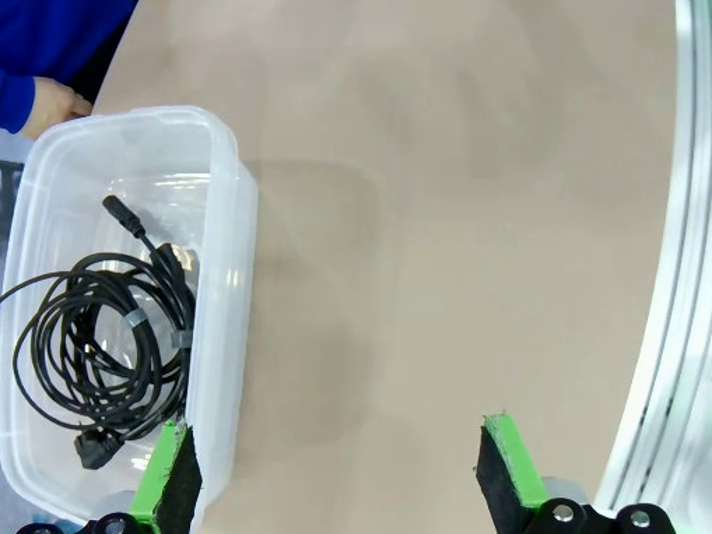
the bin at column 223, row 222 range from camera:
34 cm
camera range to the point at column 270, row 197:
45 cm
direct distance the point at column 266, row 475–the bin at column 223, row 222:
23 cm
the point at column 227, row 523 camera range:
42 cm
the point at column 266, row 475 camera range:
42 cm
